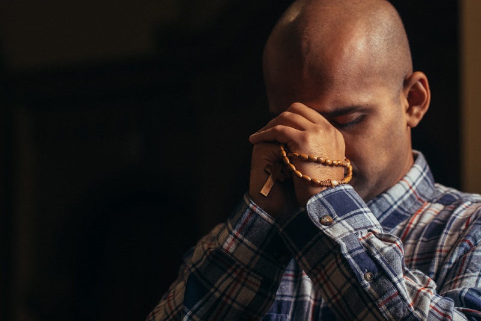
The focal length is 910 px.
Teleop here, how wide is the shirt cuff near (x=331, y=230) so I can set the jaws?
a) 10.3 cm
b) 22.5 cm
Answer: a)
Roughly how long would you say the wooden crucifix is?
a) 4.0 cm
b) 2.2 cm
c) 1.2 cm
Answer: a)
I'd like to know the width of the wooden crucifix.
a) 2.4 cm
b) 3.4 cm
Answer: a)
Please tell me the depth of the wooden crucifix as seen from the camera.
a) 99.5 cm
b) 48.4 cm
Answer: a)
